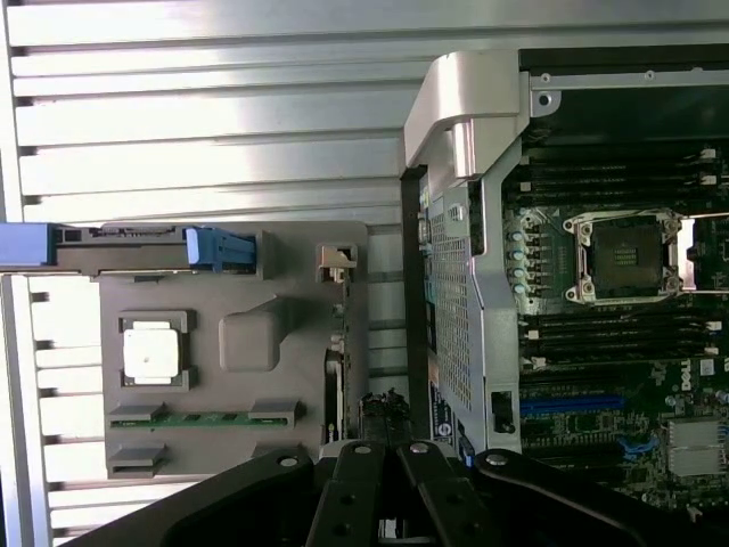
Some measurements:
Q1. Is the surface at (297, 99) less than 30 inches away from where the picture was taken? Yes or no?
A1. Yes.

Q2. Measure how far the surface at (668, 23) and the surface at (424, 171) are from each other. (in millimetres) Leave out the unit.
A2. 251

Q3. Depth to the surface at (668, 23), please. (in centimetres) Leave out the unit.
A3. 36.9

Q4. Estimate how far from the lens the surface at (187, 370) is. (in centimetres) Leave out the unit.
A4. 35.4

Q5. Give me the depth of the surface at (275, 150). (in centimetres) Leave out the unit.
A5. 36.8

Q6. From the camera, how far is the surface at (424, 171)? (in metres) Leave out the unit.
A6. 0.328

